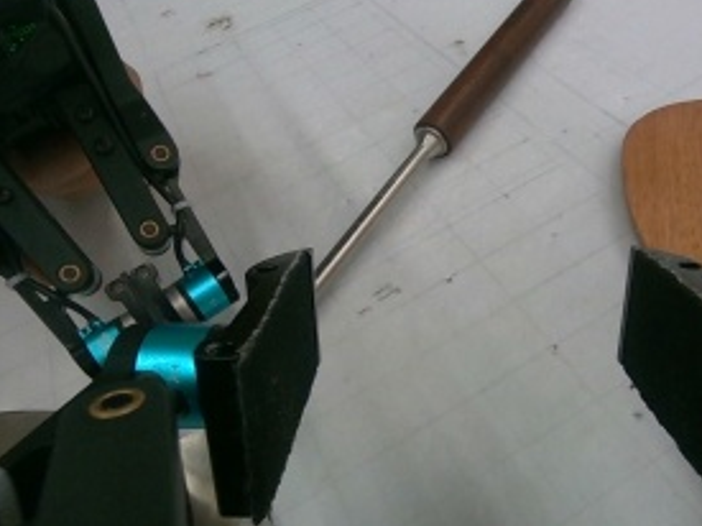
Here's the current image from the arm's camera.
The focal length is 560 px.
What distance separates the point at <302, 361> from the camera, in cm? 9.5
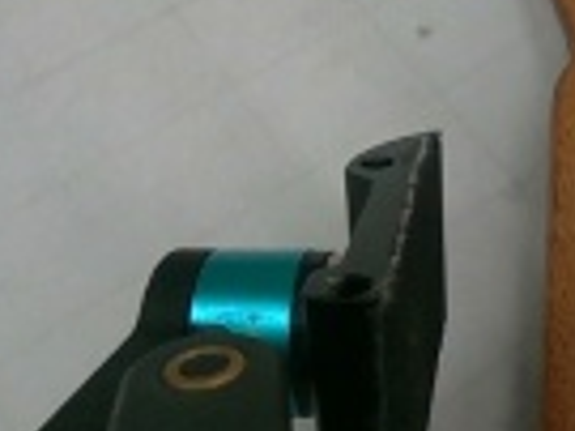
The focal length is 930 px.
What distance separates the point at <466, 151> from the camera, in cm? 13.2
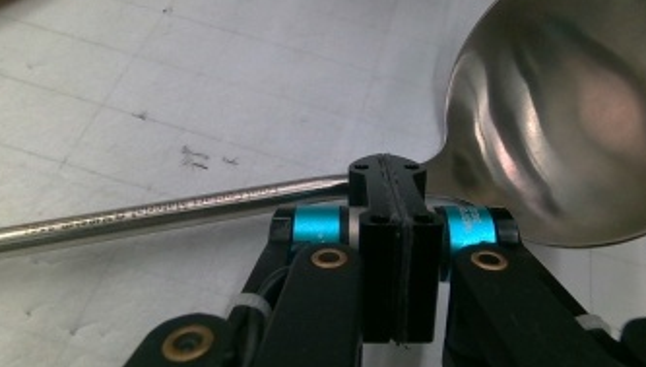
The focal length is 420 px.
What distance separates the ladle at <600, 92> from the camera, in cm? 8.6
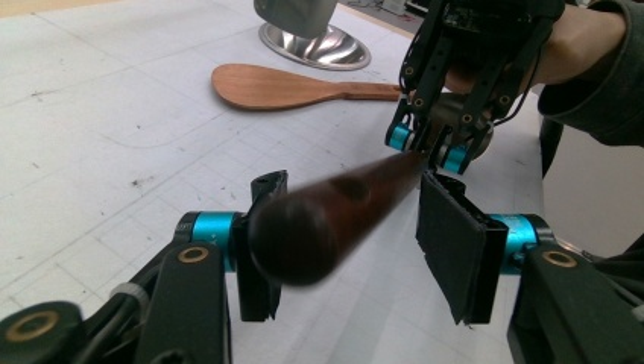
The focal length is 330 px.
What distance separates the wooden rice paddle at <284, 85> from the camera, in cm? 32.1
